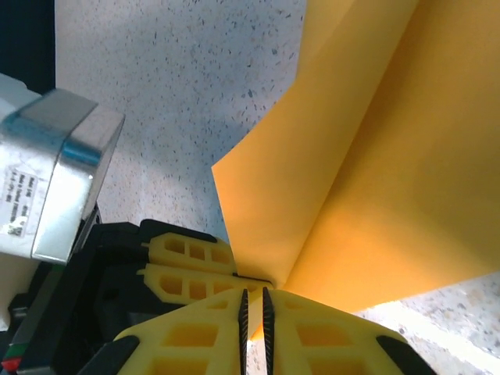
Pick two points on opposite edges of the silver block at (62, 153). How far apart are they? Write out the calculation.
Physical size ~ 5.5 cm
Opposite edges: (62, 90), (62, 262)
Apparent size = 262 - 90 = 172 px
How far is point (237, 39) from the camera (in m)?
0.18
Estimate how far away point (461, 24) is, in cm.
10.0
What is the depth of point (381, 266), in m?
0.12
